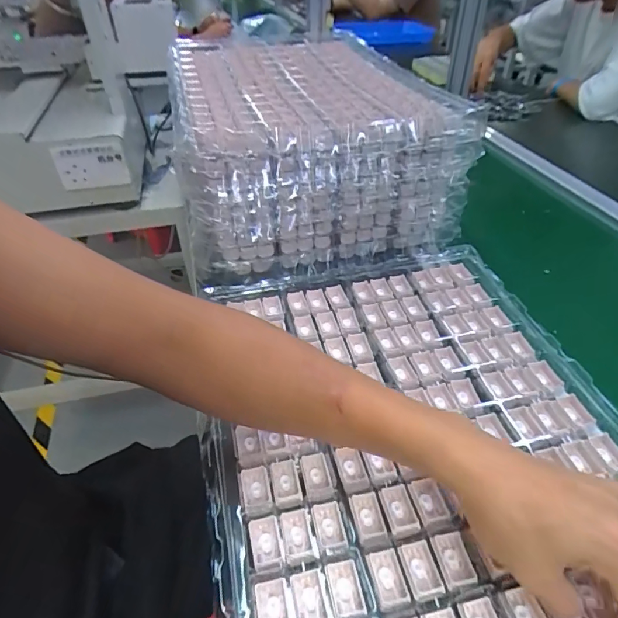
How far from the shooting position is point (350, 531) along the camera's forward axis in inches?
12.88

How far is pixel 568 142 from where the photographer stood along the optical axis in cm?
103.1

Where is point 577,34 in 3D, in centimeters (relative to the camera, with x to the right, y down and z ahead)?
(75.1, -76.8, 121.0)

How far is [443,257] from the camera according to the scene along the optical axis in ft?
1.83

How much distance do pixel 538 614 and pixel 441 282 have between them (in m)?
0.34

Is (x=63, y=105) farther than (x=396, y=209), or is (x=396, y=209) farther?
(x=63, y=105)

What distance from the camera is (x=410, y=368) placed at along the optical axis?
44.8 centimetres

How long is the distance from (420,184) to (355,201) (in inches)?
3.35

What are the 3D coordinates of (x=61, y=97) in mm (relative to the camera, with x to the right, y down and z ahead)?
(-573, -488, 1001)

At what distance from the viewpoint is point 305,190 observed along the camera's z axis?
50.3 centimetres

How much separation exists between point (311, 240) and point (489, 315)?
0.23 m

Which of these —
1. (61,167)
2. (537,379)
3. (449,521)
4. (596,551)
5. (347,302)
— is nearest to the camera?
(596,551)

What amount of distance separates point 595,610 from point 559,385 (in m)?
0.18

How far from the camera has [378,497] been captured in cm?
34.1

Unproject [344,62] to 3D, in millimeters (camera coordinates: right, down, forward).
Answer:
(58, -396, 696)

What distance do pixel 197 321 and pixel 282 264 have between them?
0.27 meters

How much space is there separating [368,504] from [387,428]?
3.97 inches

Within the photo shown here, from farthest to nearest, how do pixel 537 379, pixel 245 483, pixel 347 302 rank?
pixel 347 302 > pixel 537 379 > pixel 245 483

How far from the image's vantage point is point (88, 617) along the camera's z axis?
345mm

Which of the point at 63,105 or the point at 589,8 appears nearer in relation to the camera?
the point at 63,105

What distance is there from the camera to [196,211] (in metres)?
0.50

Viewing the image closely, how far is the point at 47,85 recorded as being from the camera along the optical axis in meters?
1.00

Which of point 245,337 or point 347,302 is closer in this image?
point 245,337
